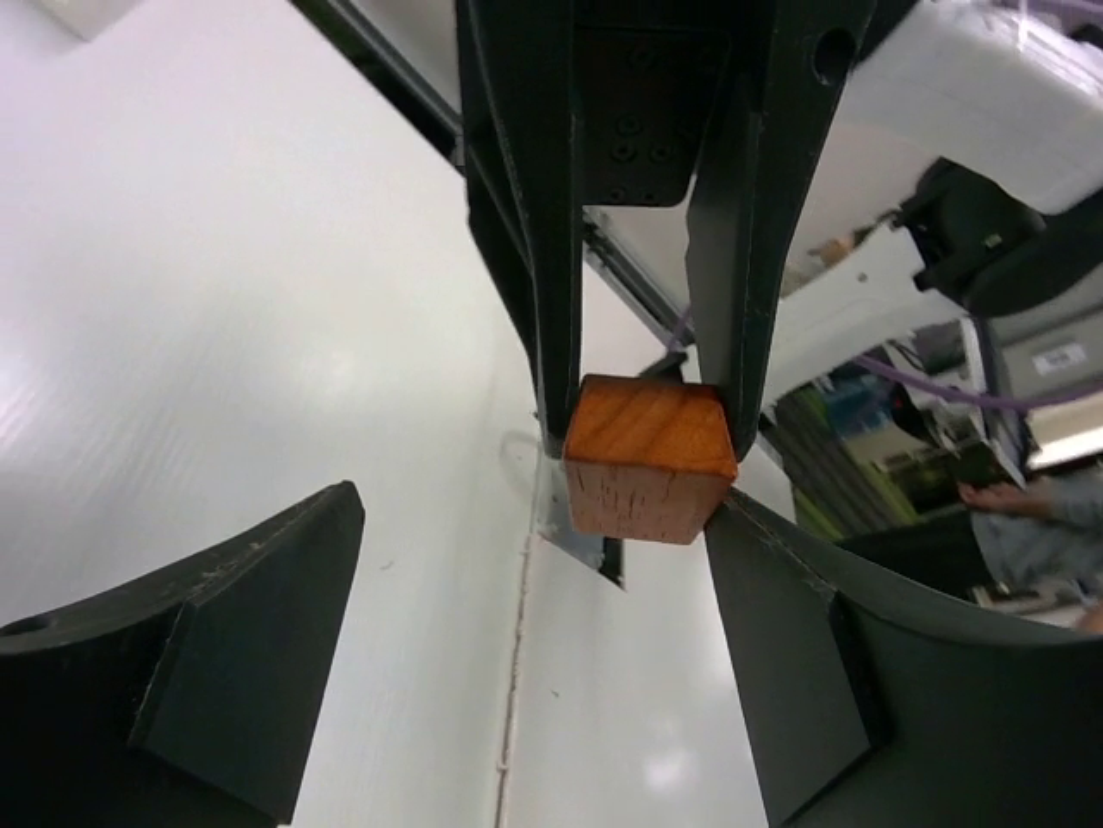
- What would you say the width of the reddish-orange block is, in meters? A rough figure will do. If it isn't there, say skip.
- 0.03 metres
